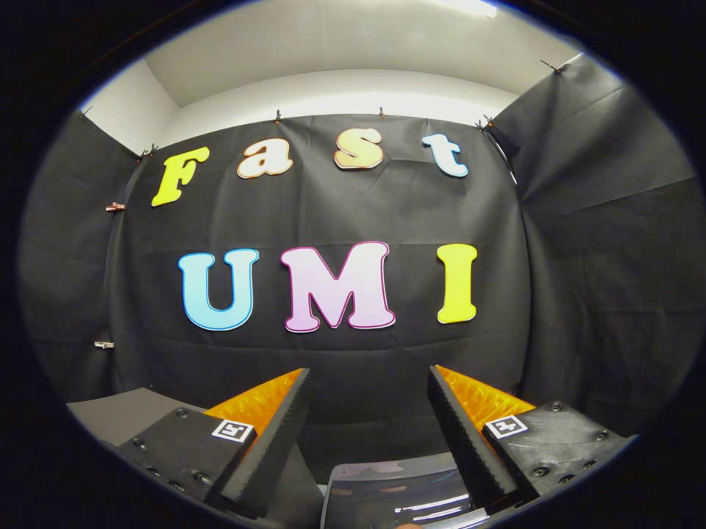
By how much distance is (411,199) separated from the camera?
0.857 m

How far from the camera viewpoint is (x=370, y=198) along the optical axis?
854mm

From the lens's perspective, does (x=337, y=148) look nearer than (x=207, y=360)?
No

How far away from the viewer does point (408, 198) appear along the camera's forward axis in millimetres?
857

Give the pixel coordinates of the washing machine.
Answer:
(401, 492)

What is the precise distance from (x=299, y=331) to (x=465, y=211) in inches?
31.35

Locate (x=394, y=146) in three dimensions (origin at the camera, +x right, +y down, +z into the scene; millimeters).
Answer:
(168, -583, 909)

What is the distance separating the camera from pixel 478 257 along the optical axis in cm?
81.8

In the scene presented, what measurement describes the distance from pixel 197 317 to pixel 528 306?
49.48 inches

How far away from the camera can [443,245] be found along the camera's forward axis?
818 mm

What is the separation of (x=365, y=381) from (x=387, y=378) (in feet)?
0.249

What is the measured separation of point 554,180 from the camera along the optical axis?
0.628 metres

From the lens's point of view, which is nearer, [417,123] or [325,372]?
[325,372]

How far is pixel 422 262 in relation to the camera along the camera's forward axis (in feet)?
2.638

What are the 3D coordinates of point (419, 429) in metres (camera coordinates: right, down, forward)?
(0.234, 0.697, 0.662)

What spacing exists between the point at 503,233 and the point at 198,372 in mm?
1333

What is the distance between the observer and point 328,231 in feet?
2.691
